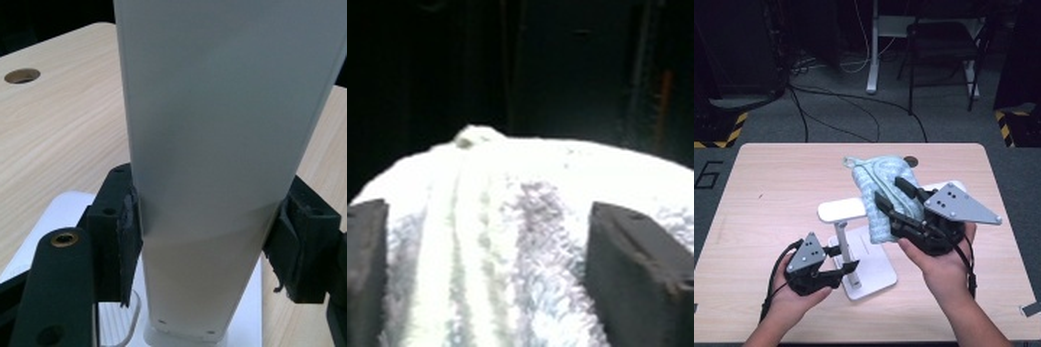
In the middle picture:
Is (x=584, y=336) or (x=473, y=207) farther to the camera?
(x=473, y=207)

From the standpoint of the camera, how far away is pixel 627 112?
7.313 ft

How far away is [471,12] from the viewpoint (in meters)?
1.61

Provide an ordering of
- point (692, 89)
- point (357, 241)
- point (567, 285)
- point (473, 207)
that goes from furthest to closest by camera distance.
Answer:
1. point (692, 89)
2. point (473, 207)
3. point (567, 285)
4. point (357, 241)

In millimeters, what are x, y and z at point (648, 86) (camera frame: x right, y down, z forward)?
(527, -361, 2254)

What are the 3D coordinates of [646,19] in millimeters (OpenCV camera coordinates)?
(494, -616, 2169)

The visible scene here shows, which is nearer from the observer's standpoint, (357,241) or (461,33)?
(357,241)

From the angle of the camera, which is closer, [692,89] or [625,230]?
[625,230]

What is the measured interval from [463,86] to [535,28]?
36.0cm

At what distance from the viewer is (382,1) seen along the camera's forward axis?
1.49m

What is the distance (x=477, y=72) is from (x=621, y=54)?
1.574ft

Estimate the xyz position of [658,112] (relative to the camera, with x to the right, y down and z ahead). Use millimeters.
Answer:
(561, -251, 2232)

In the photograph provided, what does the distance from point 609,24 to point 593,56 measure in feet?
0.37

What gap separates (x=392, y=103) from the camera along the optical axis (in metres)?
1.61

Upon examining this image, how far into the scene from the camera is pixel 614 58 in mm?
1770

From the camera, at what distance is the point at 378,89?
1.55 meters

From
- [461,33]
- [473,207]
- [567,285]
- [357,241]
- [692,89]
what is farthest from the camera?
[692,89]

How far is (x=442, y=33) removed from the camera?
1663mm

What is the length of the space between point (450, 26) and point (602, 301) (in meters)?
1.65

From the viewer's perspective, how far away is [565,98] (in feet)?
5.99

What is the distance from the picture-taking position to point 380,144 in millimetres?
1603

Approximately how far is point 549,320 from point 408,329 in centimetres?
2.6

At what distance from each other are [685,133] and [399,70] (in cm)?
114.7
